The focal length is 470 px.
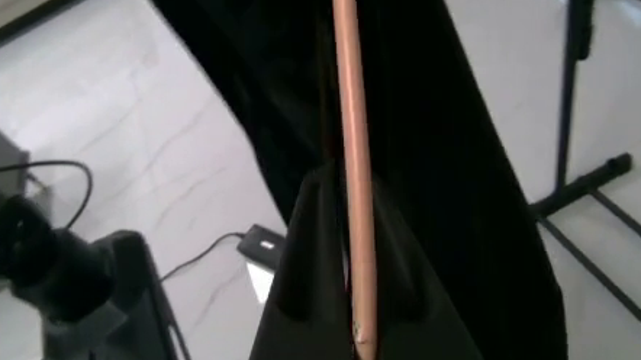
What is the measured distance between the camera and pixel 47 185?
204.1 centimetres

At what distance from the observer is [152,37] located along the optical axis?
100.42 inches

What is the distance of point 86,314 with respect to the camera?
508 mm

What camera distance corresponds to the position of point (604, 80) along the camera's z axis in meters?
1.389

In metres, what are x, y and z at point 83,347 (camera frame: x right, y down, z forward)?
(-0.257, 0.181, 0.493)

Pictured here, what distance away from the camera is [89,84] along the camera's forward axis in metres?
2.468

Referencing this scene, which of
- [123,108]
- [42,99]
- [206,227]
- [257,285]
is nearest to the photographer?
[257,285]

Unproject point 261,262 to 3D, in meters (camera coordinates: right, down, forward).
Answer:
(-0.170, 0.235, 1.347)

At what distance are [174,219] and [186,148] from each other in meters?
0.344

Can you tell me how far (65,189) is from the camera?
1.959 m

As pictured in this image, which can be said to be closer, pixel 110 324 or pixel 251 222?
pixel 110 324

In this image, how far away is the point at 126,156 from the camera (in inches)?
76.14

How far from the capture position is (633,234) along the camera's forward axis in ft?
3.566

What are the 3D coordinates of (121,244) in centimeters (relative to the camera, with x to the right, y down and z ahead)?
(-24.3, 7.9, 56.2)

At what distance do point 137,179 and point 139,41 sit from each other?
1121 mm

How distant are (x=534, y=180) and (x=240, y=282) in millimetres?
853

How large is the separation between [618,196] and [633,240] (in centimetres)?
12.4

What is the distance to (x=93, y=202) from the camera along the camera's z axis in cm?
181.9

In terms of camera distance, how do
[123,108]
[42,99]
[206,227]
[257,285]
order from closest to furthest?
1. [257,285]
2. [206,227]
3. [123,108]
4. [42,99]

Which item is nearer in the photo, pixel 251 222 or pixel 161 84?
pixel 251 222

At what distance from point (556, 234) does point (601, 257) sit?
10.4 cm

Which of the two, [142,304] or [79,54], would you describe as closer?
[142,304]

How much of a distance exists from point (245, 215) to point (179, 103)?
0.790 metres
